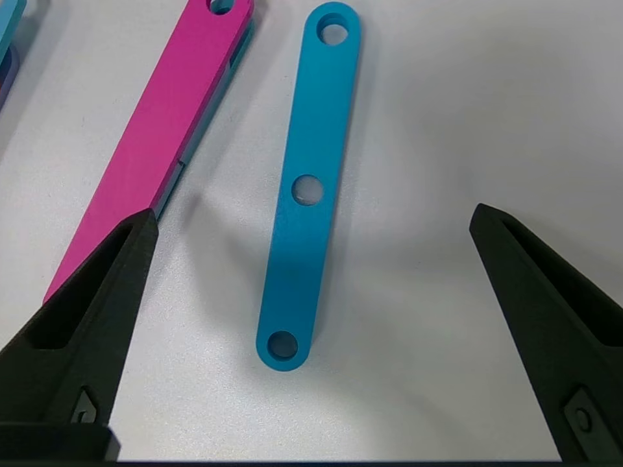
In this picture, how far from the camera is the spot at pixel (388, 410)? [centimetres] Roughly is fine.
14 cm
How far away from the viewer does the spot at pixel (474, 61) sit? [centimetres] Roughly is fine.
14 cm
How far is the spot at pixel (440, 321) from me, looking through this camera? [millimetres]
137 mm
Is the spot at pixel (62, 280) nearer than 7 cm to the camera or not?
No
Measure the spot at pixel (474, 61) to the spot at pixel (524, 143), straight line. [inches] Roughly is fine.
1 in
